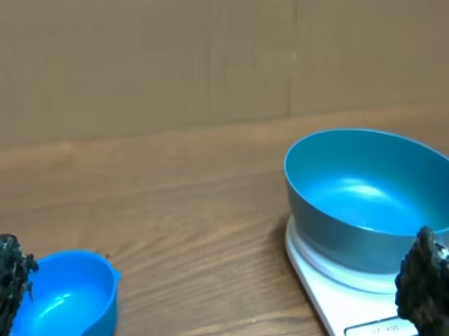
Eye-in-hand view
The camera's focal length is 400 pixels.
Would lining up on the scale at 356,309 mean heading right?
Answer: yes
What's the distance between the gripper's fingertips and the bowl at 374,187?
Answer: 38.1 cm
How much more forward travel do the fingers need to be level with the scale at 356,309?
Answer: 15.3 cm
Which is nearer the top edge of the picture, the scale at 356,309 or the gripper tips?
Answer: the gripper tips
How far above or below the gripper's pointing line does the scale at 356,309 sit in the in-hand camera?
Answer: 21.5 cm down
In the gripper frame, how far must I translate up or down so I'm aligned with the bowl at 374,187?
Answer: 18.8 cm down
